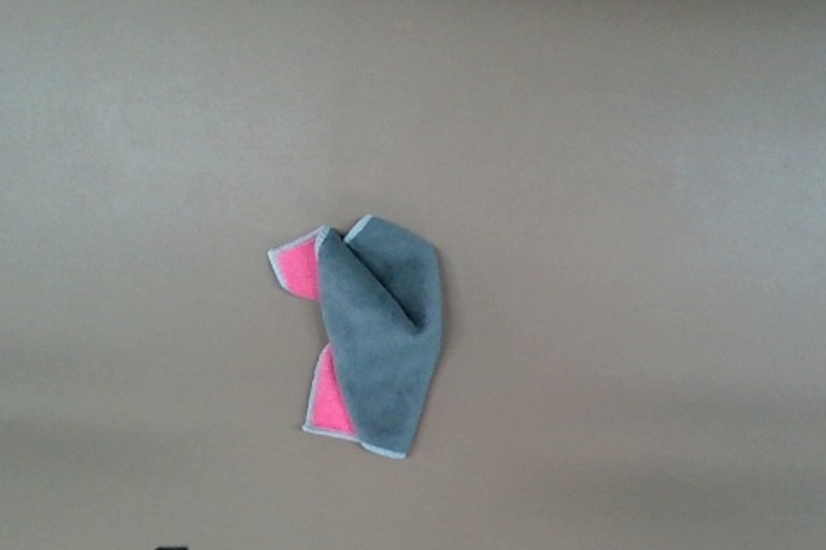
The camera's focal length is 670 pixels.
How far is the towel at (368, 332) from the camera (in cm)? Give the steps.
Actual size ~ 20.1 cm
Edges: (348, 232), (395, 458)
Size in pixels = sqrt((395 - 348)**2 + (458 - 232)**2) = 231 px
Depth = focal length * actual size / size in pixels = 670 * 20.1 / 231 = 58.3 cm
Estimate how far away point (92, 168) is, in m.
0.568
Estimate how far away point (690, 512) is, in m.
0.602
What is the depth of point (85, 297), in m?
0.584
